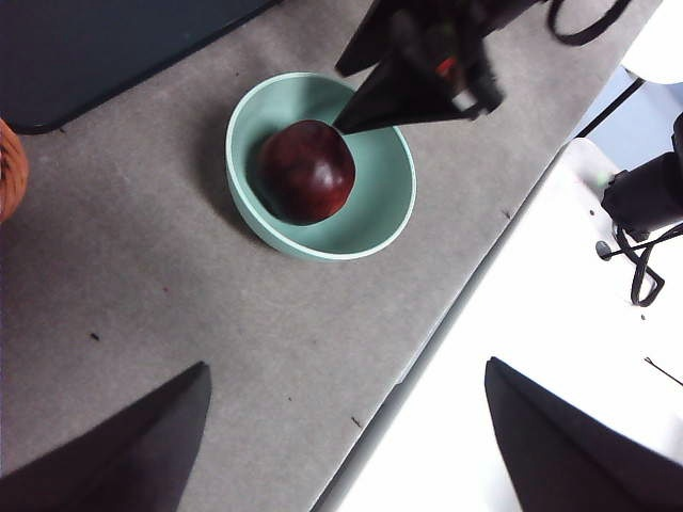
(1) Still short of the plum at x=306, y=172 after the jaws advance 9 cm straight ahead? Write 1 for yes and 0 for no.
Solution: 1
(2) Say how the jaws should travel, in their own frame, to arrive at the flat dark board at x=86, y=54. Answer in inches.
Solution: Left 6.3 in / up 3.2 in / forward 8.5 in
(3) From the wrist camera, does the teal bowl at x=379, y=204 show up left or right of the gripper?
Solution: Right
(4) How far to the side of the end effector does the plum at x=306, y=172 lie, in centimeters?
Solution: Left 2.6 cm
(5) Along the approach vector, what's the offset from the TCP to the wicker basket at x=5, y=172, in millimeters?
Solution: 100 mm
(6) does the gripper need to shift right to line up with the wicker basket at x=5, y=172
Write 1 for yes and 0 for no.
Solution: 0
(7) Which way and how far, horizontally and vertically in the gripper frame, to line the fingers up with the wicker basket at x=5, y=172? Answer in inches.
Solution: Left 5.8 in / up 1.3 in
